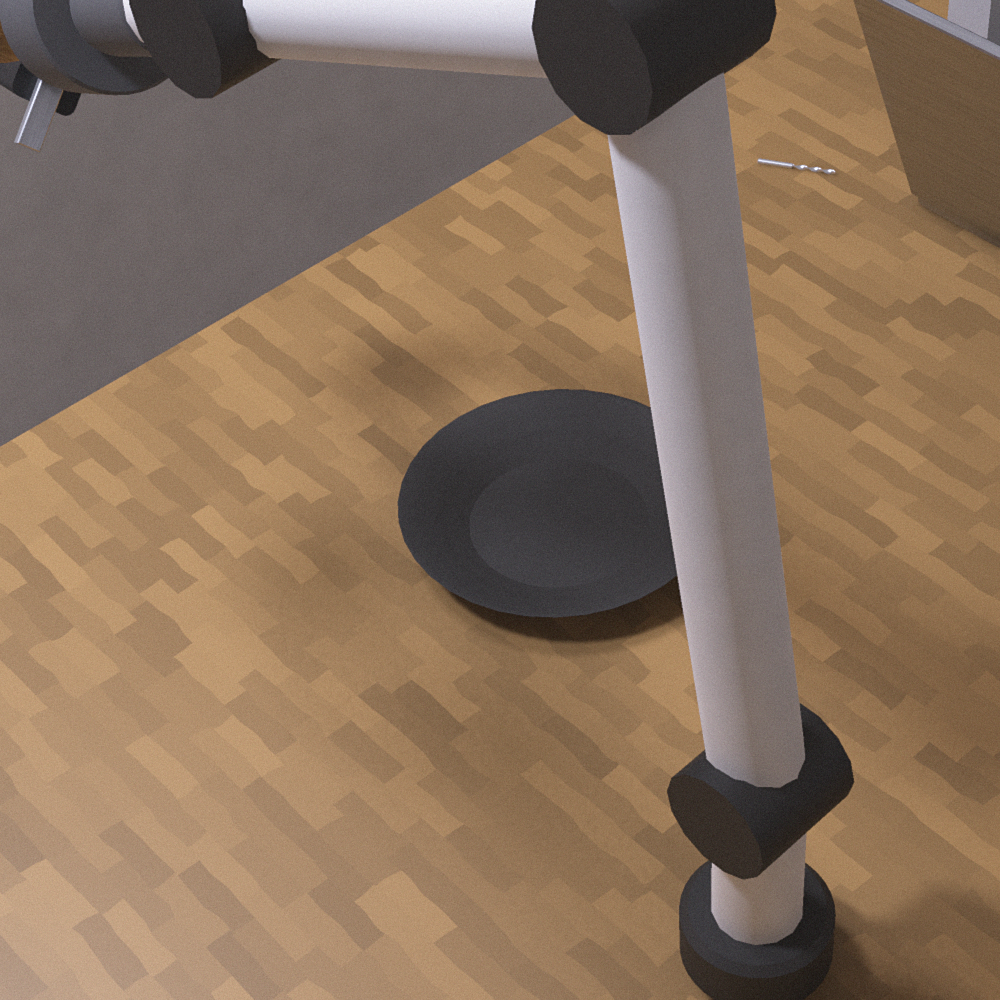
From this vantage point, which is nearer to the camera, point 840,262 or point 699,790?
point 699,790

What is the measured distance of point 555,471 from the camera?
1.246 metres

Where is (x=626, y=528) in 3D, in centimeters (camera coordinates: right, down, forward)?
(6.9, 1.5, 121.1)

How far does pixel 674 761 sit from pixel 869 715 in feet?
0.333

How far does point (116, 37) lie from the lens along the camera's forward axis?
887mm

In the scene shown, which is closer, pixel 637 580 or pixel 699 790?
pixel 699 790

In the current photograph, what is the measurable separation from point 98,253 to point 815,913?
877mm

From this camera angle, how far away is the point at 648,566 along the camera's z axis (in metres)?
1.180

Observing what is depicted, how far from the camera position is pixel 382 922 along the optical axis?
3.435ft

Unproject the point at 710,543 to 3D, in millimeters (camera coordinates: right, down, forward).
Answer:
(78, 16, 827)

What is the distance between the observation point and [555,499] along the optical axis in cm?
123.0

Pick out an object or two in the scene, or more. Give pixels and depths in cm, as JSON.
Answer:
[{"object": "plate", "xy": [542, 504], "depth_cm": 122.8}]

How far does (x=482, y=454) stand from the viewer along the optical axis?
1.249 metres

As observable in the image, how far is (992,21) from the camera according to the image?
1.382 m

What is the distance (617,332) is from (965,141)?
22.9 cm

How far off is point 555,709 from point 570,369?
0.257 meters

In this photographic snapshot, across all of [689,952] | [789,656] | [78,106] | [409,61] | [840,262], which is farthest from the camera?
[78,106]

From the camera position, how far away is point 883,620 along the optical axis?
1158 mm
